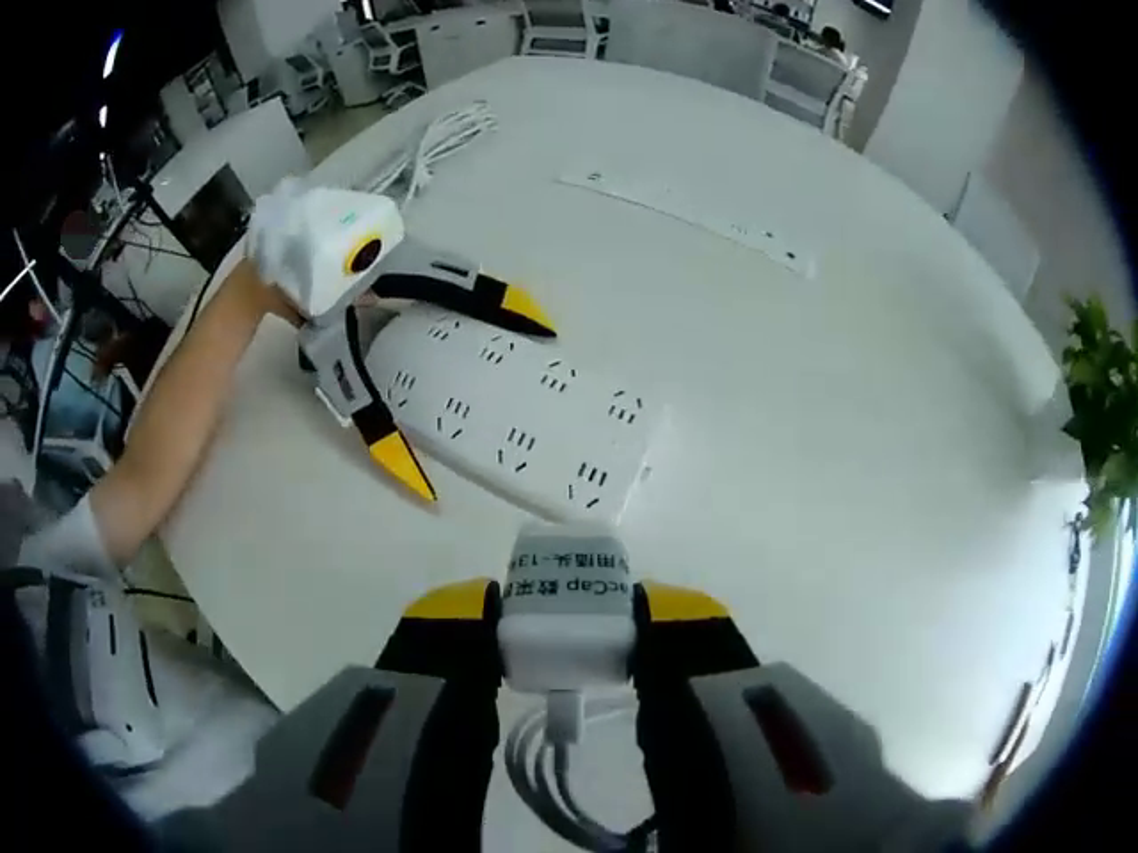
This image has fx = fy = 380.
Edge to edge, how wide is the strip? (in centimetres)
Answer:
9.7 cm, roughly.
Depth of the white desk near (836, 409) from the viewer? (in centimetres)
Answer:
25.8 cm, roughly.
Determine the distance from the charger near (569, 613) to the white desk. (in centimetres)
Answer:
Around 29.1 cm.
